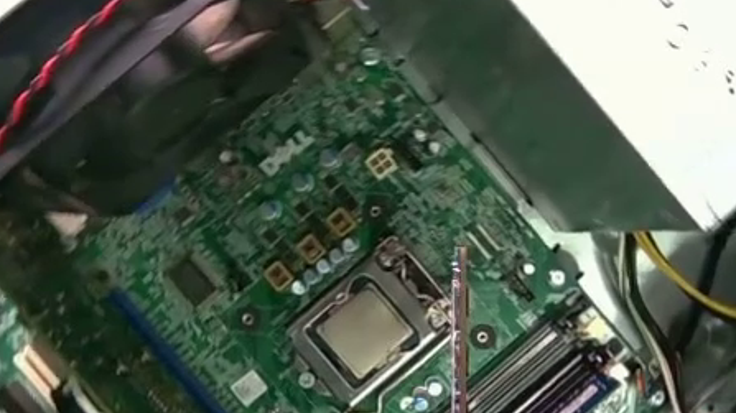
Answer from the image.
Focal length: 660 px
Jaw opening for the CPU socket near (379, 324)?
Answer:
about 2.6 inches
